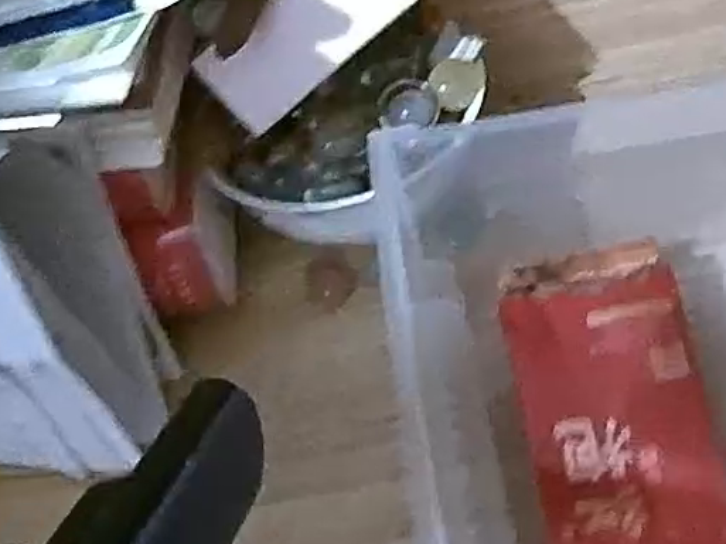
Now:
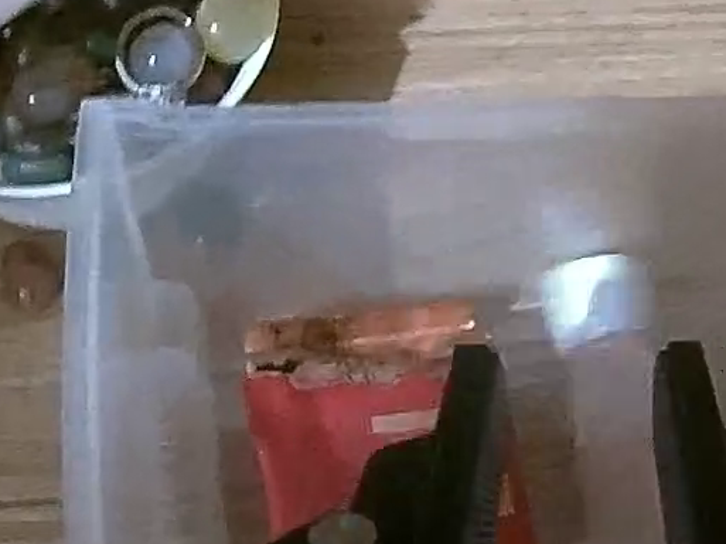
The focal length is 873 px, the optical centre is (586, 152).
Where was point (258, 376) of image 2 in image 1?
[509, 298]
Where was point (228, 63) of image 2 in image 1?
[456, 109]
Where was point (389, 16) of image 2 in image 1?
[566, 74]
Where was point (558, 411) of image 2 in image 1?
[723, 321]
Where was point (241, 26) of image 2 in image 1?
[460, 85]
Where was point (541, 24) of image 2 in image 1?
[683, 62]
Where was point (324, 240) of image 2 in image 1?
[539, 212]
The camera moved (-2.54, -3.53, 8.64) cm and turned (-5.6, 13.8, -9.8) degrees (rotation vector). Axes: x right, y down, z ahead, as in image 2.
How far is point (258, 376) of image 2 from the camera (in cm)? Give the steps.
In image 1: (509, 298)
Lens distortion: too large to triangulate
Estimated depth ≈ 16.5 cm
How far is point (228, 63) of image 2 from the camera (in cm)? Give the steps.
In image 1: (456, 109)
Lens distortion: too large to triangulate
Estimated depth ≈ 19.1 cm
